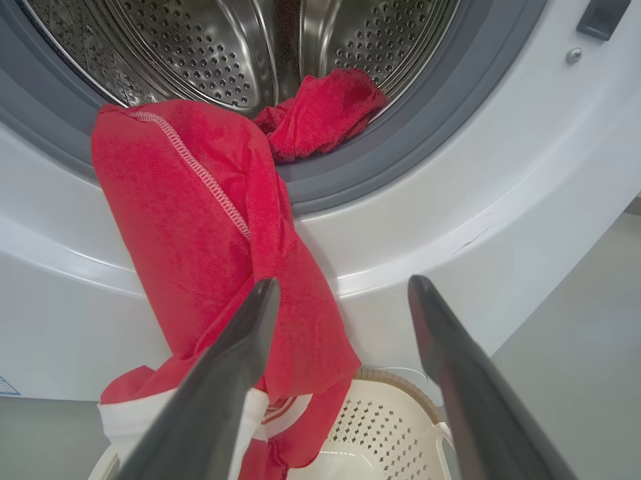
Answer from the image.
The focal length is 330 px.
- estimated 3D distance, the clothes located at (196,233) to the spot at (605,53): 26 centimetres
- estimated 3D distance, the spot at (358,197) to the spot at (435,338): 16 centimetres
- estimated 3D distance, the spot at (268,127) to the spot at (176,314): 15 centimetres
